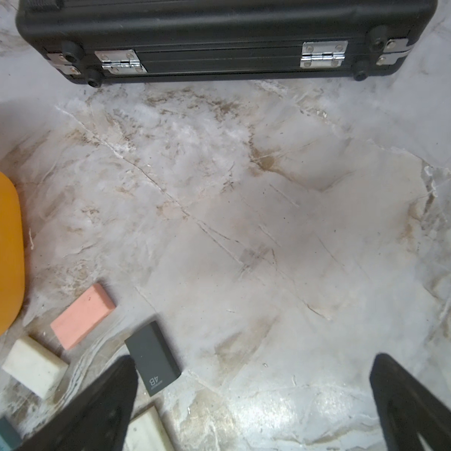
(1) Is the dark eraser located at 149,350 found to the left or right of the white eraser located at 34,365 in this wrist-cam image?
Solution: Right.
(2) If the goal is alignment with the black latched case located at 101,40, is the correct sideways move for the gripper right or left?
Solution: Left.
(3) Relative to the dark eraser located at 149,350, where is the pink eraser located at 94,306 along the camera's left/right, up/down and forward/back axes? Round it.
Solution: Left 5cm, up 3cm, forward 1cm.
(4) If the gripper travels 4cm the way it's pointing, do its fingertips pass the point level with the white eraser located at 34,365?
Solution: No.
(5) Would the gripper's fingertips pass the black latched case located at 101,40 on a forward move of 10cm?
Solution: No.
